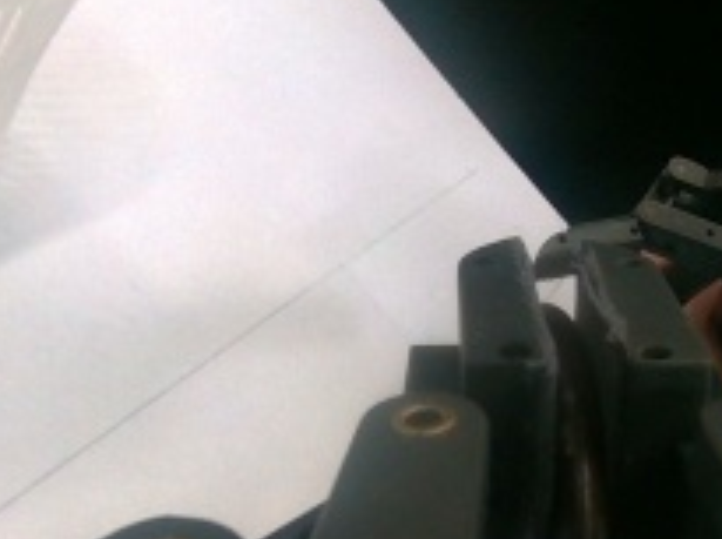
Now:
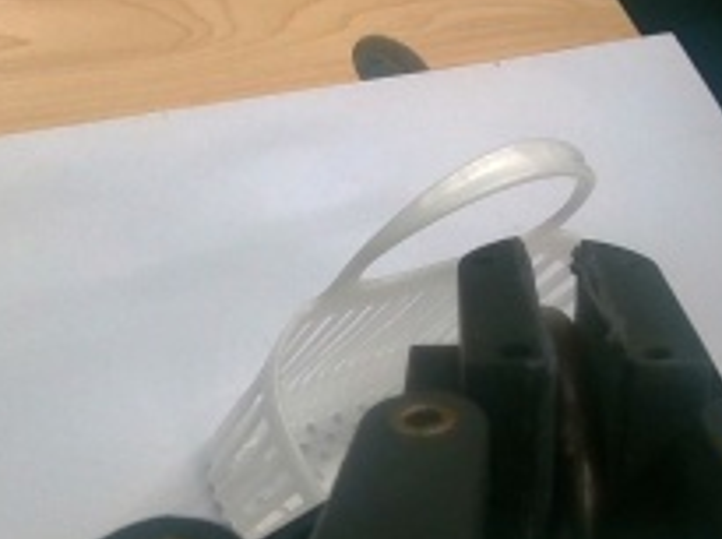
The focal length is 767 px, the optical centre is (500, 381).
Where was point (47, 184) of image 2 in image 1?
out of view
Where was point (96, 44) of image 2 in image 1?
out of view
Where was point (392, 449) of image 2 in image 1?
on the gripper
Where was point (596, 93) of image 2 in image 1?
out of view
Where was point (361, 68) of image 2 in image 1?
out of view
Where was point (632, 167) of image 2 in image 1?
out of view
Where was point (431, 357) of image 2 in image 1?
on the gripper
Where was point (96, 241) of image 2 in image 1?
out of view
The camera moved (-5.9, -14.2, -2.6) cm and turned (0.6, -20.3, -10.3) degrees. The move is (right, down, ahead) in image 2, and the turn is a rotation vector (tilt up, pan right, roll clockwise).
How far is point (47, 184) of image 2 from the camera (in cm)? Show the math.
In image 1: out of view, so can't triangulate
Estimated depth ~ 26.5 cm
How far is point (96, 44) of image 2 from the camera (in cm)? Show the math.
In image 1: out of view, so can't triangulate
Estimated depth ~ 31.8 cm
